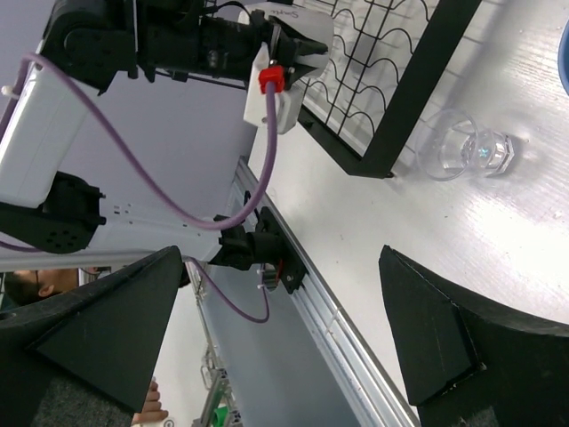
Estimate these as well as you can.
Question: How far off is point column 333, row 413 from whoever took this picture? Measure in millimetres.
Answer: roughly 544mm

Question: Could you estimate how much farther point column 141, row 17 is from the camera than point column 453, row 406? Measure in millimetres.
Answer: roughly 234mm

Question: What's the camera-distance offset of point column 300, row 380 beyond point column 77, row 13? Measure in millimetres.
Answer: roughly 345mm

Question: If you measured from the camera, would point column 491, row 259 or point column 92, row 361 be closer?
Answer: point column 92, row 361

